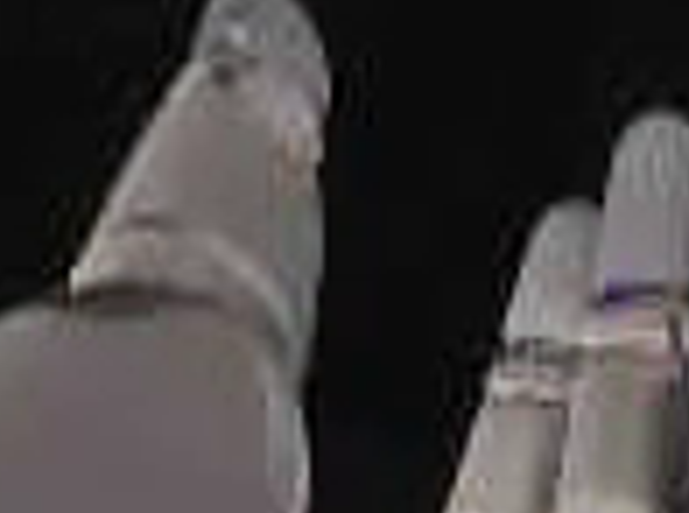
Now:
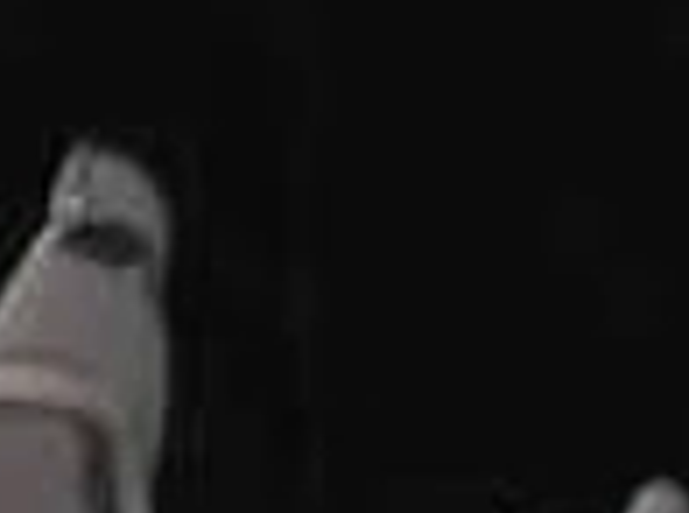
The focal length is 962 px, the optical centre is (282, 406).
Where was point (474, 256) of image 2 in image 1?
[397, 475]
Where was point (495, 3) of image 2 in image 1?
[422, 232]
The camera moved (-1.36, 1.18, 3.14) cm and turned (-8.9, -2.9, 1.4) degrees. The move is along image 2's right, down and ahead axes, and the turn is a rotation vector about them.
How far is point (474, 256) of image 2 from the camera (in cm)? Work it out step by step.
Same point in image 1: (397, 475)
Lens distortion: too large to triangulate
Depth by eye ~ 61.6 cm
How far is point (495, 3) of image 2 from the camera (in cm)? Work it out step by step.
Same point in image 1: (422, 232)
Lens distortion: too large to triangulate
Depth by eye ~ 62.9 cm
